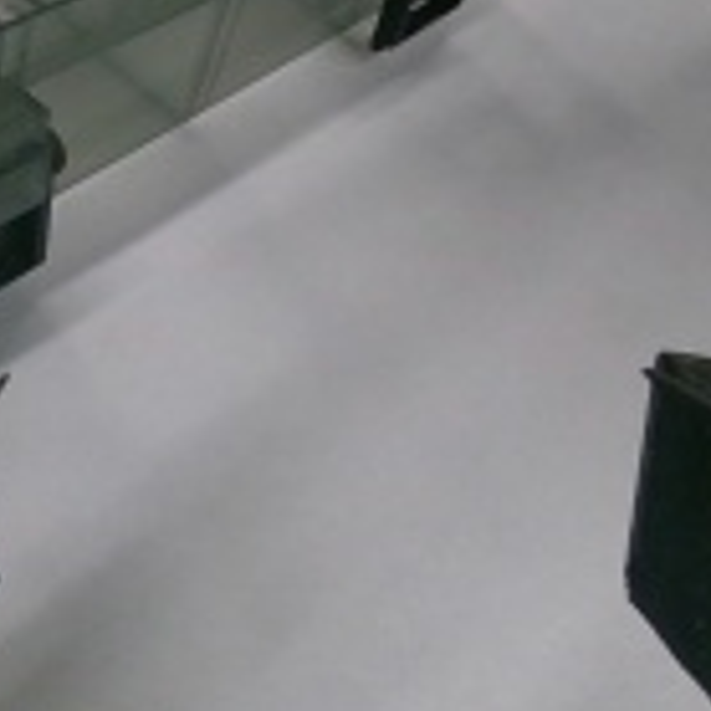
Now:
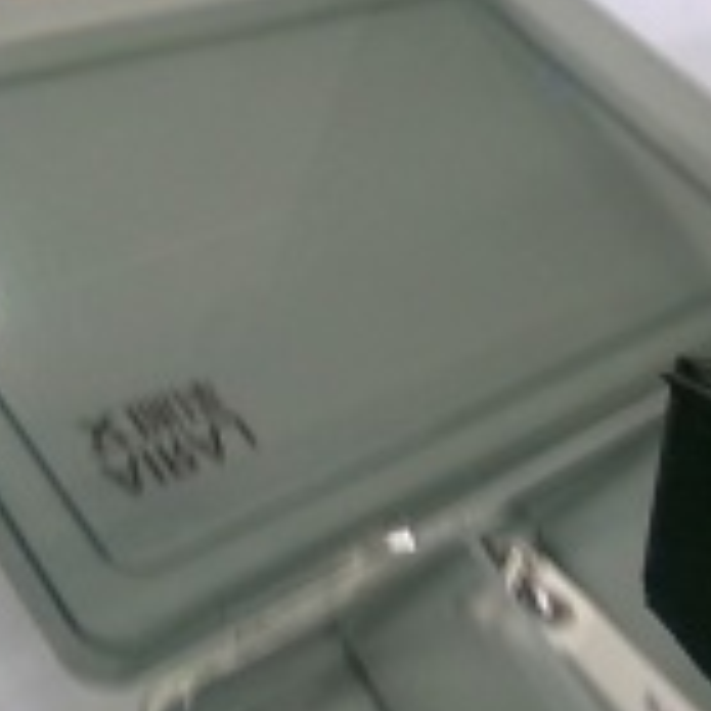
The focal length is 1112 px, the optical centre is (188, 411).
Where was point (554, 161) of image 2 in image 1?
out of view
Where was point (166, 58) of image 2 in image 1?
out of view
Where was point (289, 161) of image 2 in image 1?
out of view
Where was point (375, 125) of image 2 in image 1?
out of view
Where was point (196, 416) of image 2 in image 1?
out of view
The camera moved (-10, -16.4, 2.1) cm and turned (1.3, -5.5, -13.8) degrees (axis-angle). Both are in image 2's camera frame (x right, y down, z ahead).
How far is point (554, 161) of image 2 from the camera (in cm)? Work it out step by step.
Match in image 1: out of view, so can't triangulate
Estimated depth ≈ 26.6 cm
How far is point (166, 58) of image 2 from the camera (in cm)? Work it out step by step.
Match in image 1: out of view, so can't triangulate
Estimated depth ≈ 24.3 cm
